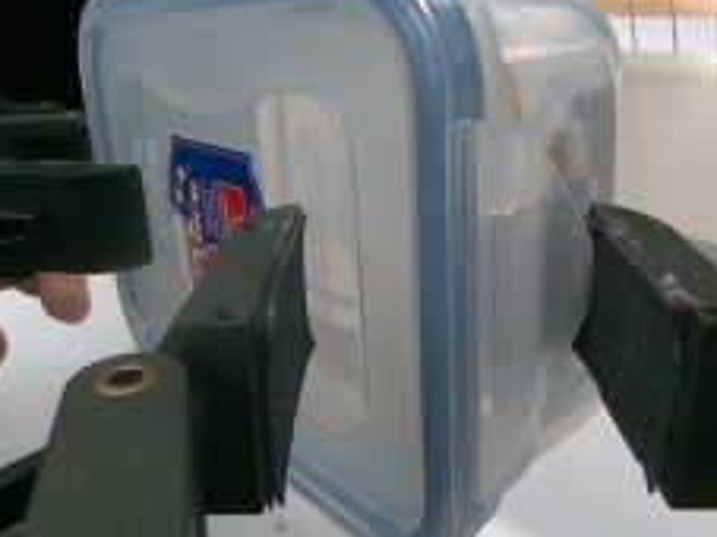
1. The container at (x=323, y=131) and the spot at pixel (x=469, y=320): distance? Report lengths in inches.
Roughly 1.4 inches in a straight line.
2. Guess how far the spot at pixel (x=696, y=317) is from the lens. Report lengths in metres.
It's about 0.073 metres away.
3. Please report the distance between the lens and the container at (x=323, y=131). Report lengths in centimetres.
The depth is 10.0 centimetres.
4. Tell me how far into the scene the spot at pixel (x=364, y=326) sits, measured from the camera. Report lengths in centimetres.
The depth is 10.1 centimetres.
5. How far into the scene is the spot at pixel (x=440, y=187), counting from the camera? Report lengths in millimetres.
83 millimetres or so.
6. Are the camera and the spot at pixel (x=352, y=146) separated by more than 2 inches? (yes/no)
Yes
